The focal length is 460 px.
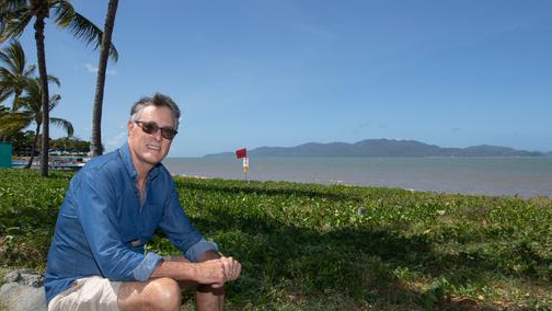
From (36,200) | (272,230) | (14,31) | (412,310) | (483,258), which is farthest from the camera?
(14,31)

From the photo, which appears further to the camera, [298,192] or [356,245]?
[298,192]

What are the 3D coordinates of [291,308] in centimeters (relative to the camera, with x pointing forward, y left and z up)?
(424, -15, -143)

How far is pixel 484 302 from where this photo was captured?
4.68 m

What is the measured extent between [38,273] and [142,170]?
276 cm

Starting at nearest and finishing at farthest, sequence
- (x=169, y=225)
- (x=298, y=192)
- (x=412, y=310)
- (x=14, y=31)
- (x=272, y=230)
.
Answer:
(x=169, y=225) < (x=412, y=310) < (x=272, y=230) < (x=298, y=192) < (x=14, y=31)

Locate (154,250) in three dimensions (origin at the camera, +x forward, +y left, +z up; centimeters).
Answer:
(602, 162, -127)

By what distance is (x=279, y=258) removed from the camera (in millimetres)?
5813

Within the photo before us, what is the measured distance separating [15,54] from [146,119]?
125ft

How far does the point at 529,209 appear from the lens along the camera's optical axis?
1160cm

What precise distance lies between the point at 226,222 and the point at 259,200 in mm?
3545

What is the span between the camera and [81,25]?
19.7 m

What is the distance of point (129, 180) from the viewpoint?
301cm

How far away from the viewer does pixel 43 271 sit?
5569 mm

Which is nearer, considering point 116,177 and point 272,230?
point 116,177

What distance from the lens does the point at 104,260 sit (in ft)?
8.66

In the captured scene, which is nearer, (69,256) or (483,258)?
(69,256)

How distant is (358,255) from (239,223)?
2.94m

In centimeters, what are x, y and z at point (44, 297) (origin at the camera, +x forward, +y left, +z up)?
(351, 182, -112)

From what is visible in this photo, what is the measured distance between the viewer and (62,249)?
2.90 m

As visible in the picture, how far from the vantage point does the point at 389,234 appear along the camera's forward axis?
7.92 meters

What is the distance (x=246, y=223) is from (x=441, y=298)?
4.72m

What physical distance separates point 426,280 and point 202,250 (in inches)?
129
